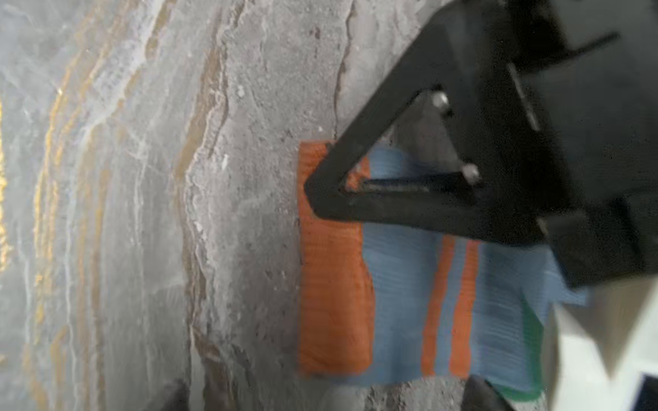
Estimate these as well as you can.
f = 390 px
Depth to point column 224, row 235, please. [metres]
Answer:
~0.14 metres
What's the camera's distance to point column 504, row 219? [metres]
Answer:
~0.11 metres
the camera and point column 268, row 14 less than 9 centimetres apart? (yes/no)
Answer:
no
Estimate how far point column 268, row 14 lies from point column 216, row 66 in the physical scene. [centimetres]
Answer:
~3 centimetres
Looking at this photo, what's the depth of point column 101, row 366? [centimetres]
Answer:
~13 centimetres
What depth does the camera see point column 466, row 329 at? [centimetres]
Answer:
~19 centimetres
